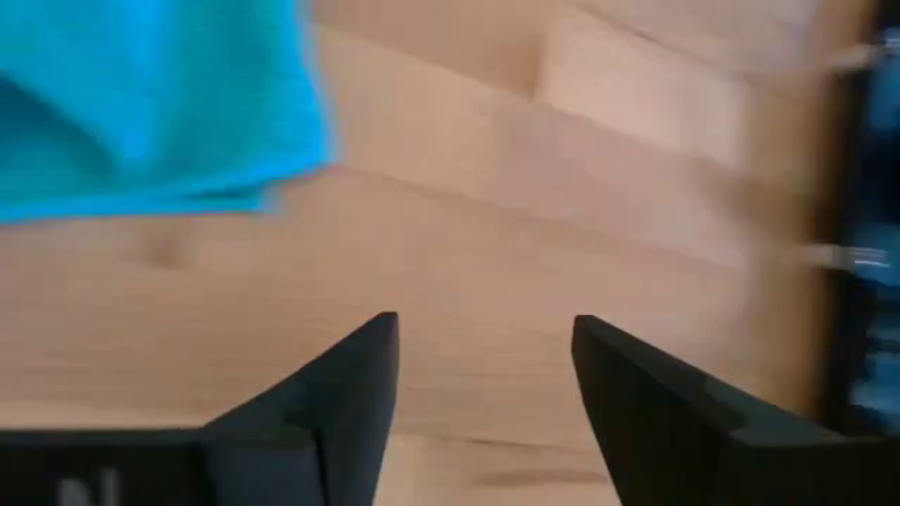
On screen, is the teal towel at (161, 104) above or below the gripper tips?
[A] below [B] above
[B] above
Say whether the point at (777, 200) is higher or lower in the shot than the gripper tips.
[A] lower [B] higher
[B] higher
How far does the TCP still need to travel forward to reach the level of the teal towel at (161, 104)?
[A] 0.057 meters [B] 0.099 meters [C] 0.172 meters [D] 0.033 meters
[A] 0.057 meters
